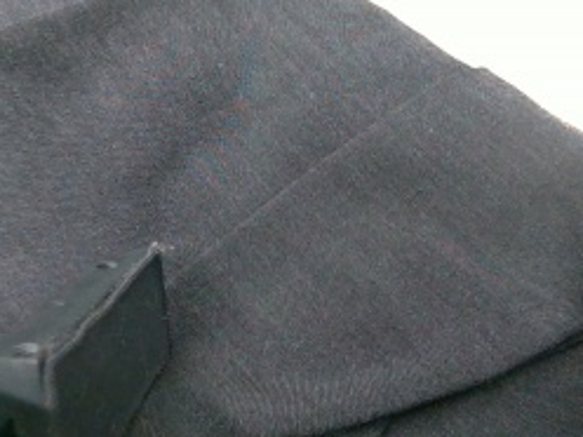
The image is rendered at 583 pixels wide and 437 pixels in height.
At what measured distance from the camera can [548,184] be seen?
10.3 centimetres

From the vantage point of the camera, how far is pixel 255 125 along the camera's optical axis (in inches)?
4.99

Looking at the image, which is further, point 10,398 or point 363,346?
point 363,346

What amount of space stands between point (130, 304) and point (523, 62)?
4.78 inches

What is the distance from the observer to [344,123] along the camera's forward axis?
4.77 inches

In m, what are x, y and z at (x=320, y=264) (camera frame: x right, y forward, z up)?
(0.006, 0.102, -0.009)

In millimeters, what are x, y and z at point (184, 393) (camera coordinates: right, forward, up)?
(-20, 96, -33)

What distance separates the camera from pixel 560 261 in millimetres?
96

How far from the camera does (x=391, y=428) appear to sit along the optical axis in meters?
0.09

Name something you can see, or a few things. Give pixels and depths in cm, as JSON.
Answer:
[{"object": "cloth", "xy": [193, 111], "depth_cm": 13.5}]

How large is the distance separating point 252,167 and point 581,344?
0.08m

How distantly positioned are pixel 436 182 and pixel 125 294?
66 millimetres

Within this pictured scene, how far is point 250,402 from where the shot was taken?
3.65 inches

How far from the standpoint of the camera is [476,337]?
0.09 m

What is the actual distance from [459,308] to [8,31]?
14.4 centimetres

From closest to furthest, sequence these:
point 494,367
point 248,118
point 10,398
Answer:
point 10,398 < point 494,367 < point 248,118

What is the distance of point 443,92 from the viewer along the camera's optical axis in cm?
12.0

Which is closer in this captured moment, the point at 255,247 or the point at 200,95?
the point at 255,247
